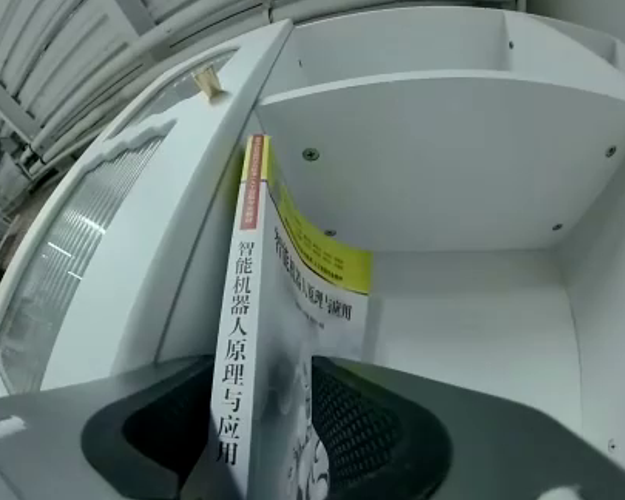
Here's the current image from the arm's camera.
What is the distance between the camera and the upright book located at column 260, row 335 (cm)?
9.2 cm

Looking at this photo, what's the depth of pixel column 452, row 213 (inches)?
10.3 in

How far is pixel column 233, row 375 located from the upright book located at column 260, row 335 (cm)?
2.0 cm

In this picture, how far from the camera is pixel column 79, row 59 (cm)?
88.0 cm

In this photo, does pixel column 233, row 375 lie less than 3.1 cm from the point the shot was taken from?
no

